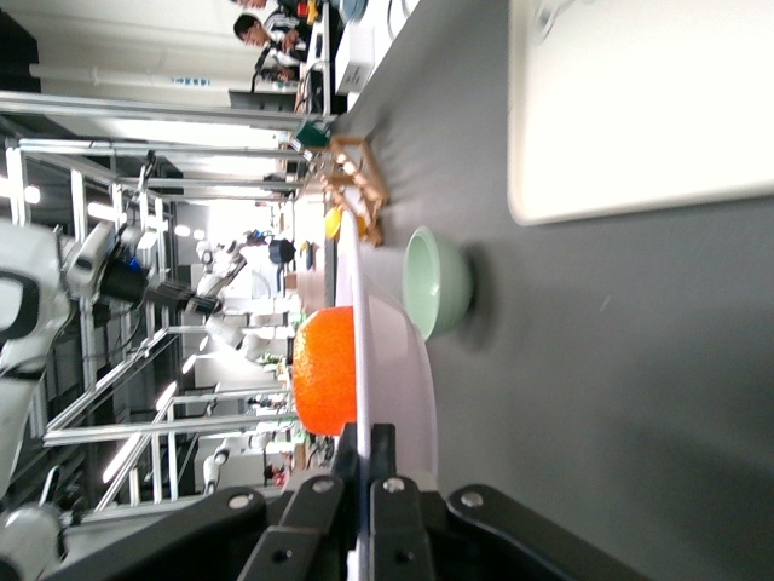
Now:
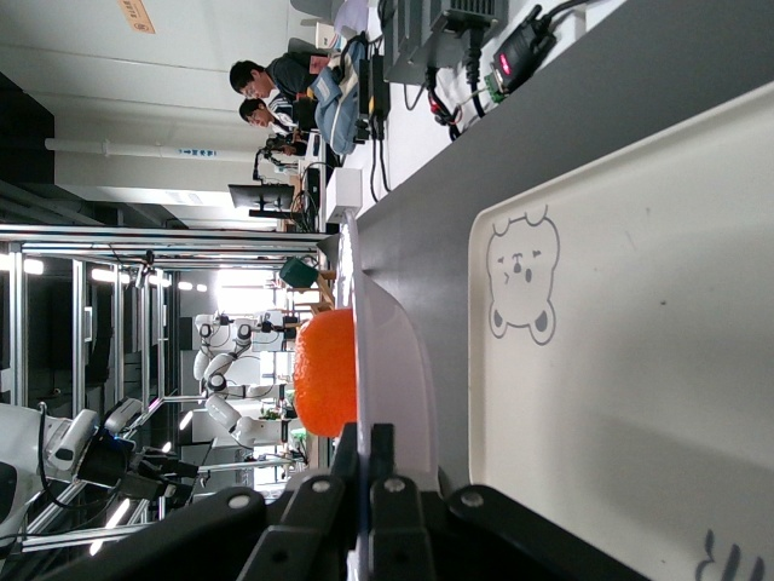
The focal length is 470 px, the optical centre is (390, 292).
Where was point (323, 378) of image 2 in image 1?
moved
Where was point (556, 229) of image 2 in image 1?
out of view
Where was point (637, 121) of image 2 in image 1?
out of view
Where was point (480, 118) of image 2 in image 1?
out of view
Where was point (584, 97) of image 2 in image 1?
out of view
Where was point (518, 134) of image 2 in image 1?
out of view
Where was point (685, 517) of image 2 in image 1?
out of view
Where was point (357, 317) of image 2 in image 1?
moved
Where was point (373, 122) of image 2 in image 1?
out of view
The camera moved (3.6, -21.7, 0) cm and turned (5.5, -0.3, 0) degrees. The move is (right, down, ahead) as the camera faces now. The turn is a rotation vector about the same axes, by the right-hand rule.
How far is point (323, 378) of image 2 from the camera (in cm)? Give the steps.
In image 1: it moved, so can't triangulate
Estimated depth ≈ 21.7 cm
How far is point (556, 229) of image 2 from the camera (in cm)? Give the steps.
In image 1: out of view, so can't triangulate
Estimated depth ≈ 32.2 cm
